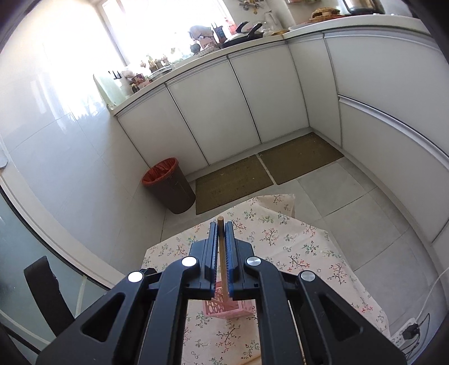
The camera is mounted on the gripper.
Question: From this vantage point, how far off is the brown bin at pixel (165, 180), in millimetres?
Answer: That's 942 millimetres.

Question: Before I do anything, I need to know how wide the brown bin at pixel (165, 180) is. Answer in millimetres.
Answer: 222 millimetres or so.

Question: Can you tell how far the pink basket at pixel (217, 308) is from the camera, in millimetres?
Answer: Estimated at 273 millimetres.

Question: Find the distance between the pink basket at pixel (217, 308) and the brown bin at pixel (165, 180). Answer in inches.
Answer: That's roughly 30.8 inches.

